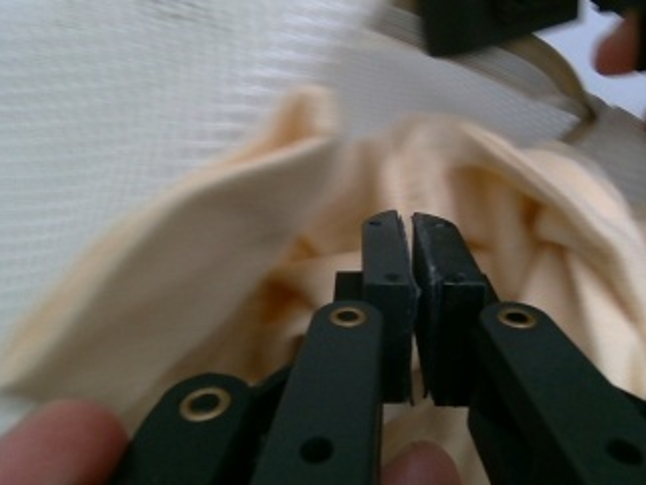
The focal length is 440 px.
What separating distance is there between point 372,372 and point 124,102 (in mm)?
168

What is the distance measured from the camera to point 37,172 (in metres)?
0.162

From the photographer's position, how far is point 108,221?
0.157 meters

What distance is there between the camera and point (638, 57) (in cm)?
13.8

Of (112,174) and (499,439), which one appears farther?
(112,174)

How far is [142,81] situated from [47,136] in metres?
0.043

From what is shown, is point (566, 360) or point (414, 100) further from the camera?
point (414, 100)

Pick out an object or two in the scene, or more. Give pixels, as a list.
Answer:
- cream cloth (499, 192)

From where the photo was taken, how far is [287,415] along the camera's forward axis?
0.055m

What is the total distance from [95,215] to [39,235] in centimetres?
1.7

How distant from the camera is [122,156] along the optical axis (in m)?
0.171

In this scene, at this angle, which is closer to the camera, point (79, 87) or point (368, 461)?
point (368, 461)

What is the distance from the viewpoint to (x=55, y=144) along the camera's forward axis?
0.556 ft

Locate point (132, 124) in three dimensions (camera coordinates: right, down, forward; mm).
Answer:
(-74, -46, 179)

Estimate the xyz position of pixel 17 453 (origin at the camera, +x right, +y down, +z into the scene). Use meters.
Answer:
(-0.036, 0.025, 0.056)

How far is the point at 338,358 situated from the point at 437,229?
4.4cm

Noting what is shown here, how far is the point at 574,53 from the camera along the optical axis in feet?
0.850

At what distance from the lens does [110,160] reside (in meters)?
0.169
